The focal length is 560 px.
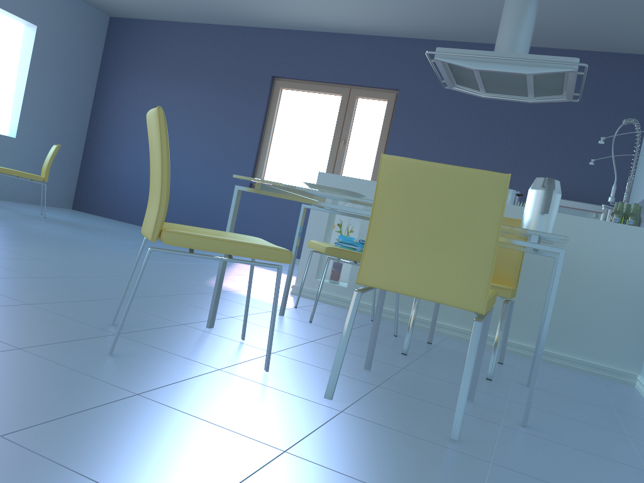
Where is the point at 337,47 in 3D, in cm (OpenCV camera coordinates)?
(16, -206, 591)

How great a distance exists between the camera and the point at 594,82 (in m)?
4.98

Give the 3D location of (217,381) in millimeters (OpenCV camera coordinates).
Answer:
(-284, 380, 1513)

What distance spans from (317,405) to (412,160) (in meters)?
0.70

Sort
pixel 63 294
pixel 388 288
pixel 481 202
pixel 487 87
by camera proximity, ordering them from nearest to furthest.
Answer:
pixel 481 202, pixel 388 288, pixel 63 294, pixel 487 87

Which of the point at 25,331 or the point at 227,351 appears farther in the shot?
the point at 227,351

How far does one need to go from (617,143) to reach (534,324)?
2700 millimetres

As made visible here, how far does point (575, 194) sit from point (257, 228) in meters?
3.21

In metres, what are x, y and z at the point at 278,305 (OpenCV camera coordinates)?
(-0.24, 0.34, 3.01)

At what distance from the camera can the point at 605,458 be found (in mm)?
1562

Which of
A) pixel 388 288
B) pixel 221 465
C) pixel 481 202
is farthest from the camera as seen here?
pixel 388 288

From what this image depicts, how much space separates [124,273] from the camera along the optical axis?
298cm

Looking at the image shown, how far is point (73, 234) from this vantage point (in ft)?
14.3

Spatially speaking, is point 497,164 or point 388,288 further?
point 497,164

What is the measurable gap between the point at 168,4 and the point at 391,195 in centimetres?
559

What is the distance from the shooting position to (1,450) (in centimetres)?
92

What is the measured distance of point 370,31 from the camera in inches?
224

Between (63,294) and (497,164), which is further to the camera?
(497,164)

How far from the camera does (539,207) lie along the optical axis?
2.03 m

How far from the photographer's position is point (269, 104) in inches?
246

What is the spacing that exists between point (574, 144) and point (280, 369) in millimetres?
4238

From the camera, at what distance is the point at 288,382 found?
64.8 inches

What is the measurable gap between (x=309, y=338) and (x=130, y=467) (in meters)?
1.41
